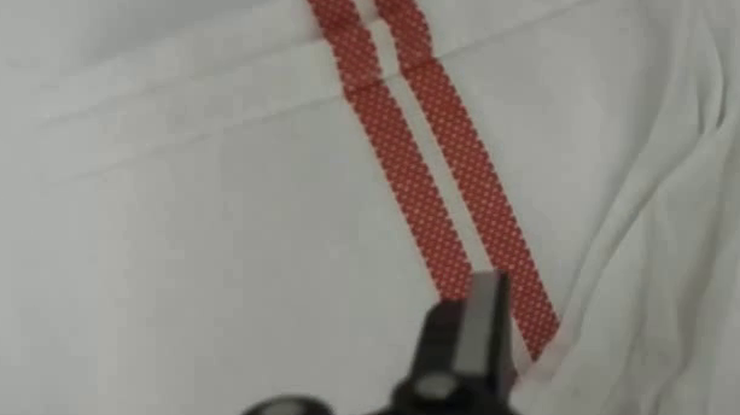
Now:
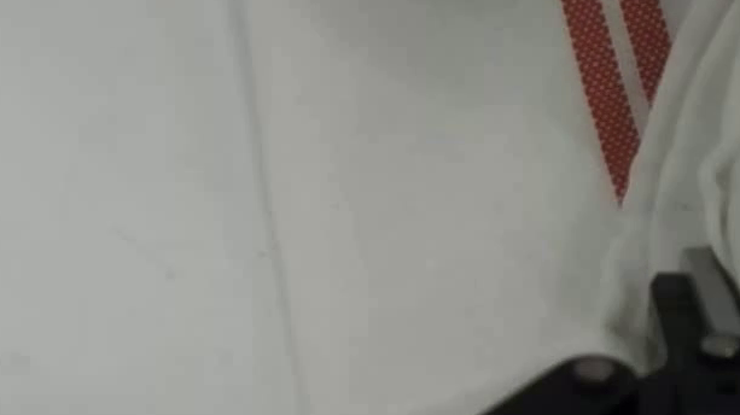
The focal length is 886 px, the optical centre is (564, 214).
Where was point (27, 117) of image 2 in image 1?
out of view
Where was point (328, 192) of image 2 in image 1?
out of view
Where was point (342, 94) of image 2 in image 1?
[157, 347]
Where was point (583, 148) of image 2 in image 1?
hidden
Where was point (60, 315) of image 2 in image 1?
out of view
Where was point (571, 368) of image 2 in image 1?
on the gripper
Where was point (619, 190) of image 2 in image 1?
out of view
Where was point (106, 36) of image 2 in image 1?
out of view
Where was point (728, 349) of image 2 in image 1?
on the gripper
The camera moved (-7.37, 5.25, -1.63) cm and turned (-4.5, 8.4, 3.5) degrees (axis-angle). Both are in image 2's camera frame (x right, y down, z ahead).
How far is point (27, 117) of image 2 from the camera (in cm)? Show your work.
Same point in image 1: out of view, so can't triangulate
Depth by eye ~ 19.9 cm
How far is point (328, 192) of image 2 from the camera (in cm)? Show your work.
Same point in image 1: out of view, so can't triangulate
Depth by eye ~ 22.0 cm
